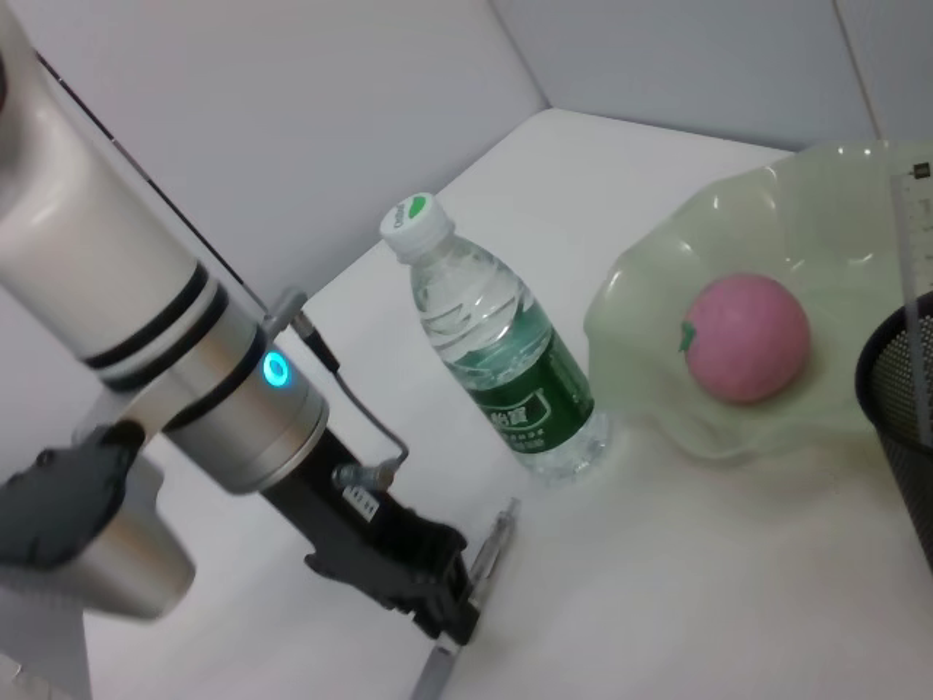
**To pick up the bottle @ 503,366, how wide is it across?**
I'd estimate 2 inches.

**What's the camera depth reading for the bottle @ 503,366?**
18 inches, roughly.

